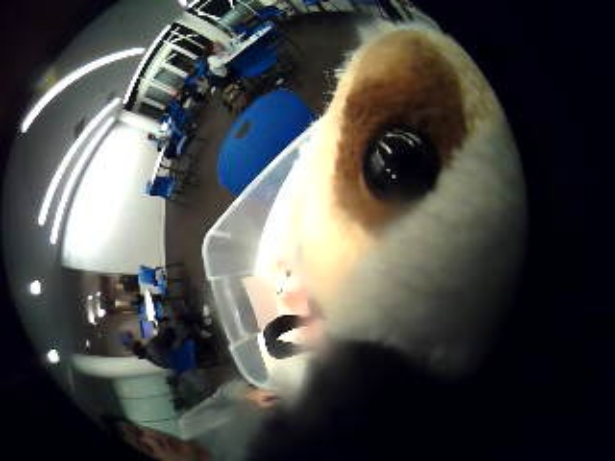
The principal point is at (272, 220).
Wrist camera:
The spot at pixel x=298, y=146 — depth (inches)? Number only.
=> 7
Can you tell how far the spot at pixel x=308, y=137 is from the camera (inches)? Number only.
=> 7
